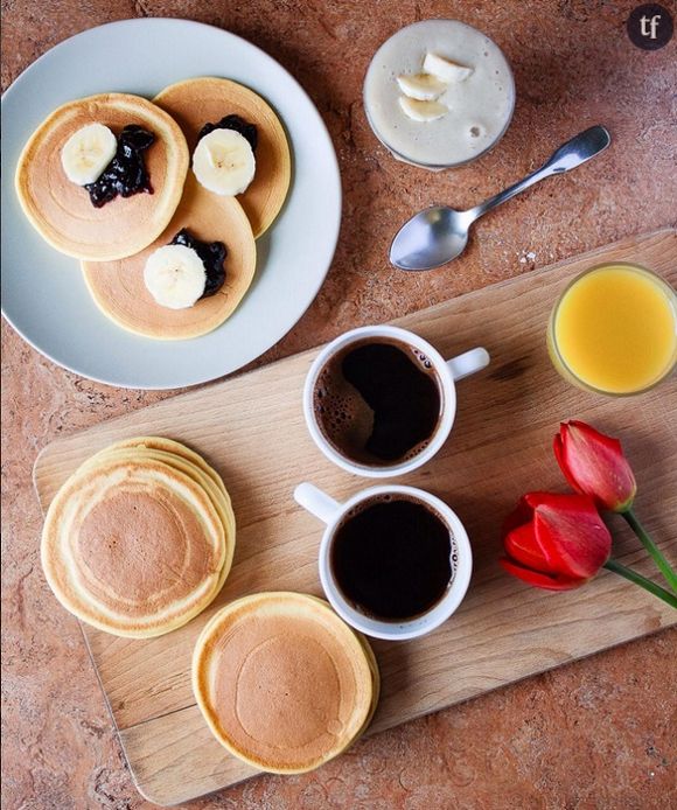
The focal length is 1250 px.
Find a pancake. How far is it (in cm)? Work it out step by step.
Location: (134, 546)
Edge pixels: (50, 504), (218, 588)
Span in pixels = sqrt((218 - 50)^2 + (588 - 504)^2) = 188 px
Physical span: about 10.5 cm
Distance from the camera = focal length * physical span / span in pixels = 1250 * 10.5 / 188 = 69.8 cm
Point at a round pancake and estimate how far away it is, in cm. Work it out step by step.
Location: (284, 681)
Edge pixels: (204, 627), (358, 734)
Span in pixels = sqrt((358 - 204)^2 + (734 - 627)^2) = 188 px
Physical span: about 10.4 cm
Distance from the camera = focal length * physical span / span in pixels = 1250 * 10.4 / 188 = 69.1 cm
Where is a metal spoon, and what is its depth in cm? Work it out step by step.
Location: (455, 225)
Edge pixels: (392, 263), (607, 132)
Span in pixels = sqrt((607 - 392)^2 + (263 - 132)^2) = 252 px
Physical span: about 14.6 cm
Distance from the camera = focal length * physical span / span in pixels = 1250 * 14.6 / 252 = 72.4 cm
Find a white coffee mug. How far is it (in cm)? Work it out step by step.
Location: (446, 396)
Edge pixels: (308, 428), (488, 358)
Span in pixels = sqrt((488 - 308)^2 + (428 - 358)^2) = 193 px
Physical span: about 10.3 cm
Distance from the camera = focal length * physical span / span in pixels = 1250 * 10.3 / 193 = 66.7 cm
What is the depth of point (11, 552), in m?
0.752
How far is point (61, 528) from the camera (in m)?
0.706
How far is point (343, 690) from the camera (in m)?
0.695
